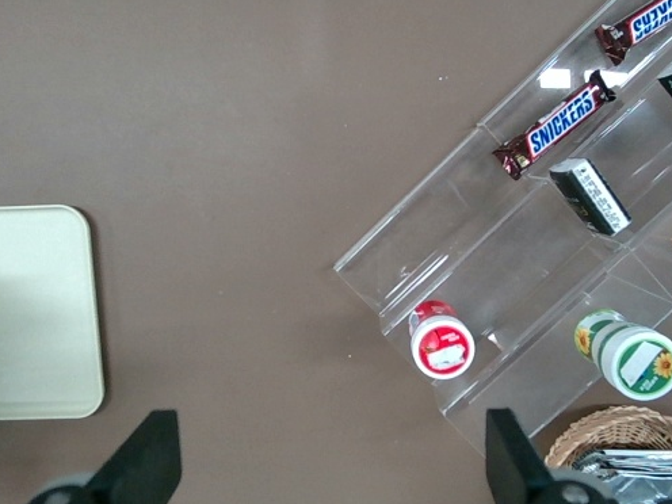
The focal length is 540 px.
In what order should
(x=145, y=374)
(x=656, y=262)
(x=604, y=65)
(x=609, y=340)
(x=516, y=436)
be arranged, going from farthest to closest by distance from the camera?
1. (x=145, y=374)
2. (x=604, y=65)
3. (x=656, y=262)
4. (x=609, y=340)
5. (x=516, y=436)

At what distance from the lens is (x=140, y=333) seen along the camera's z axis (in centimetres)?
65.8

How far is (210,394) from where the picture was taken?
662 millimetres

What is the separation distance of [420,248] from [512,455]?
1.668 feet

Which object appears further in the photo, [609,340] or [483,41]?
[483,41]

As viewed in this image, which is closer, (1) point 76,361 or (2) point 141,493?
(2) point 141,493

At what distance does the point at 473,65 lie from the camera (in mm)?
584

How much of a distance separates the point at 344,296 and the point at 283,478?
0.781ft

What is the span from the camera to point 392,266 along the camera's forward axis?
623mm

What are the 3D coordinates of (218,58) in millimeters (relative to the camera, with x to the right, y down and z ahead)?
(-131, -216, 603)

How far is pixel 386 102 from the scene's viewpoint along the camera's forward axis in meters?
0.596

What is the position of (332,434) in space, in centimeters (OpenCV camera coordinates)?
(-0.3, 21.9, 65.8)

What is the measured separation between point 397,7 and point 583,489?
57.5cm

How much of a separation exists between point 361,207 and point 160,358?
0.298 metres

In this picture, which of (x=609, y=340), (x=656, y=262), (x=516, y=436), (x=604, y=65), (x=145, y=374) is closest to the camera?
(x=516, y=436)

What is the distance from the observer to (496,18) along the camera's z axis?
57.5cm

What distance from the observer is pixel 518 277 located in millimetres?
608

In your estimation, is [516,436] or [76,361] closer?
[516,436]

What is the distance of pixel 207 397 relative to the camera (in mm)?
662

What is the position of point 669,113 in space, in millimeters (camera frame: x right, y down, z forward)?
(365, -152, 564)

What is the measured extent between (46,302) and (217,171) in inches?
10.09

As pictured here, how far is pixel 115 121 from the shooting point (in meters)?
0.623

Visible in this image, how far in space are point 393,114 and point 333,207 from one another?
12.6 cm
